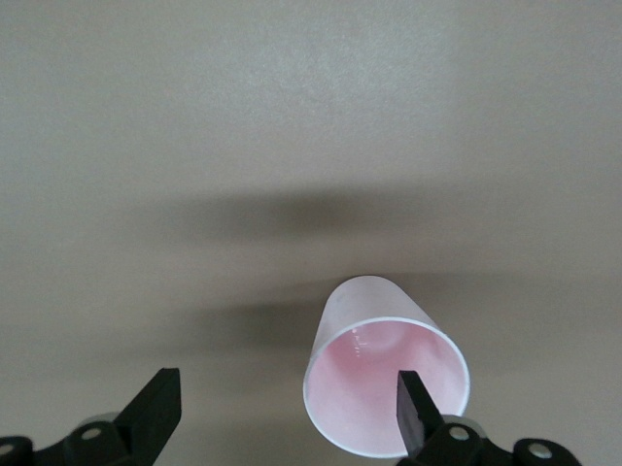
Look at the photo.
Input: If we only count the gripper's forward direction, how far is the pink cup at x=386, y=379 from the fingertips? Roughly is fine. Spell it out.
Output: sixty-six millimetres
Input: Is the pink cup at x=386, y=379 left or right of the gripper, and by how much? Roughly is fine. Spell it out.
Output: right: fifty-five millimetres
